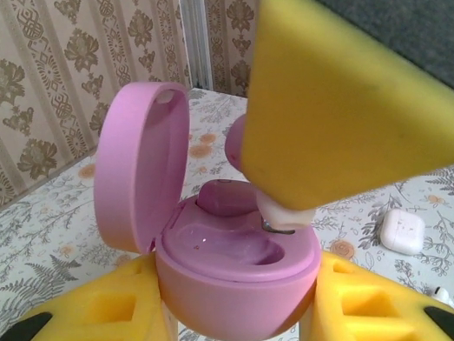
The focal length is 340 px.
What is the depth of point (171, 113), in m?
0.11
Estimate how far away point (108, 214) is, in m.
0.07
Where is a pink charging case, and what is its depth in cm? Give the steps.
Position in the image: (238, 280)
Endpoints: (105, 121), (290, 325)
Size in the image = √((290 - 105)² + (325 - 121)²) = 275 px
Physical size ≈ 5.5 cm
Depth = focal length × physical size / size in the image = 340 × 5.5 / 275 = 6.8 cm
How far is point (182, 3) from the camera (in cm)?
75.2
